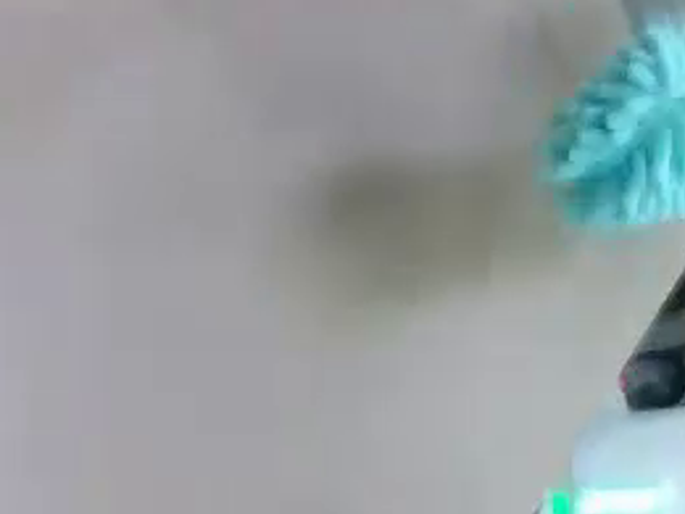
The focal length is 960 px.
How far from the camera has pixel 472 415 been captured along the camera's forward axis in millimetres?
539

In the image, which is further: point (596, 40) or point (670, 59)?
point (596, 40)

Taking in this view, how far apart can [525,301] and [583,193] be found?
0.705ft

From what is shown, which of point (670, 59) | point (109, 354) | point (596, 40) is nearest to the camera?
point (109, 354)

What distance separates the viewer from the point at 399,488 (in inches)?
18.52

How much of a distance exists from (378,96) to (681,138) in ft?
0.640

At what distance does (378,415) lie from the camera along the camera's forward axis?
47.1cm

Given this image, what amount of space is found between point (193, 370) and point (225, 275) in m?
0.048

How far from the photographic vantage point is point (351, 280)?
0.483 meters

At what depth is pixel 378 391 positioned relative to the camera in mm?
476

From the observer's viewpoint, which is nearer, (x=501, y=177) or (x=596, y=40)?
(x=501, y=177)

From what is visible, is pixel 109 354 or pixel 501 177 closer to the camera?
pixel 109 354

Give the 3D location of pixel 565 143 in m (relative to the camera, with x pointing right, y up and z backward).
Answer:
(0.096, 0.050, -0.407)

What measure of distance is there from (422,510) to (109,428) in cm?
19.5

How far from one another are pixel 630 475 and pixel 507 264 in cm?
37.3

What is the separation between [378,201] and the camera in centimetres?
51.5

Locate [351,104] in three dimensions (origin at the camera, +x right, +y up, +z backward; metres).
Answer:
(0.004, 0.084, -0.521)

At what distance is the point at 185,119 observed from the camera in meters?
0.420

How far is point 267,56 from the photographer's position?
0.474 m

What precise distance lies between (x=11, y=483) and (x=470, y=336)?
313 mm

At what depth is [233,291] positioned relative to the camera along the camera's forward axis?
41.6 centimetres

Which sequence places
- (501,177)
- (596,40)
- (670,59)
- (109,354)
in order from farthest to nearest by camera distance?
(596,40)
(501,177)
(670,59)
(109,354)

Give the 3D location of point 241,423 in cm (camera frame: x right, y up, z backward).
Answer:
(-4.4, -7.0, -39.9)
